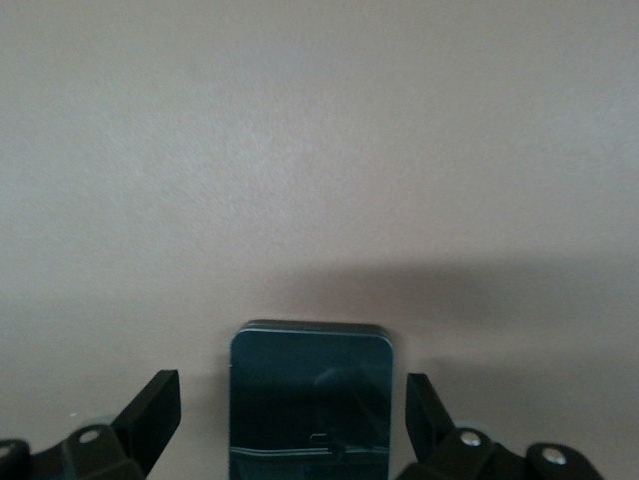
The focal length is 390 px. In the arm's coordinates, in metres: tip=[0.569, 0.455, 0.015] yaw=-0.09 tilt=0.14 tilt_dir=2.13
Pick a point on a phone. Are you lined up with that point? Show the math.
Phone: at (312, 384)
Where the gripper would land: (299, 375)
Offset right in the picture ≈ 0.005 m
Offset up in the picture ≈ -0.004 m
Picture right, in the arm's axes = (cos(yaw), sin(yaw)) = (cos(-0.09), sin(-0.09)) = (0.996, -0.090)
Picture up, in the arm's axes = (-sin(yaw), cos(yaw)) = (0.090, 0.996)
Move = offset right · picture right + offset up · picture up = 0.005 · (0.996, -0.090) + (-0.004) · (0.090, 0.996) = (0.005, -0.004) m
Target = tip + move = (0.569, 0.455) + (0.005, -0.004) = (0.574, 0.451) m
Length of the move = √(0.005² + (-0.004)²) = 0.006 m
Lined up (within 0.02 m)? 0.006 < 0.02, so yes
